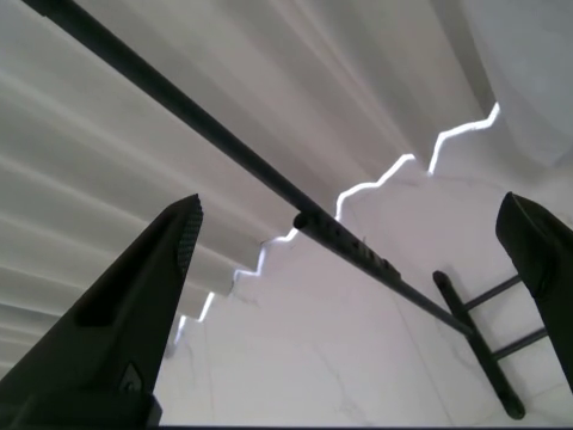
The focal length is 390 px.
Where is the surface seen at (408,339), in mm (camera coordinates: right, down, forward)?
(359, 364, 1099)

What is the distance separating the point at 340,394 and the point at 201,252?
70.9cm

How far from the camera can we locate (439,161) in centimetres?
129.3

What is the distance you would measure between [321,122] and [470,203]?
527 millimetres

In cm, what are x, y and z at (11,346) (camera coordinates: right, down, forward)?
(-100.8, 48.7, 150.8)

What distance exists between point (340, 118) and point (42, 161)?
839 mm

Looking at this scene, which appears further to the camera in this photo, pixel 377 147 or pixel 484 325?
pixel 377 147

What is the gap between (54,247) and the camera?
4.164ft

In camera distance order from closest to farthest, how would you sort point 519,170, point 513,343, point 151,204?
point 513,343 < point 519,170 < point 151,204

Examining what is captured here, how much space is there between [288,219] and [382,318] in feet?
1.682

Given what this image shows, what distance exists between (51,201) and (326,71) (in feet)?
2.837

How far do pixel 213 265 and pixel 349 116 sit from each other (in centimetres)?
79.1

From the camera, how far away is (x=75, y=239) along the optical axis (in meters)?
1.271

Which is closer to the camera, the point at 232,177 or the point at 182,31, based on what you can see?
the point at 182,31

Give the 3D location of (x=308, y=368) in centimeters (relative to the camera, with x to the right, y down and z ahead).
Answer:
(7.7, 50.7, 127.5)

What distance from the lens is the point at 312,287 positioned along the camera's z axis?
55.83 inches

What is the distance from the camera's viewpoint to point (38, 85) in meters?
0.943

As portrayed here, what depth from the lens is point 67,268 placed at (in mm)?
1338

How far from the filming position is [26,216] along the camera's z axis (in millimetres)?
1171

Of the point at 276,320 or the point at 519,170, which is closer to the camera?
the point at 519,170

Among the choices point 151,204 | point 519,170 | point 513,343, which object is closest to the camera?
point 513,343

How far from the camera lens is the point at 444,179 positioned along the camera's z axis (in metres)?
1.255

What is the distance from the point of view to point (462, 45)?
1070 mm
